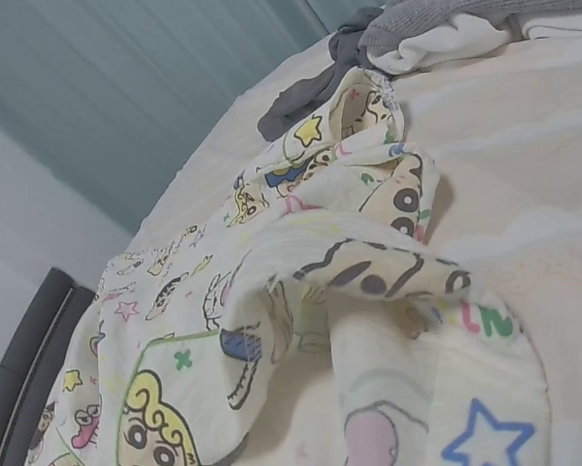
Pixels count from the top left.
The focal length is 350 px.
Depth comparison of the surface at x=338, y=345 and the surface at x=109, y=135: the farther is the surface at x=109, y=135.
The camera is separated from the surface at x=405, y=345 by 4 inches.
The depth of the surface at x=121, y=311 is 13 inches.
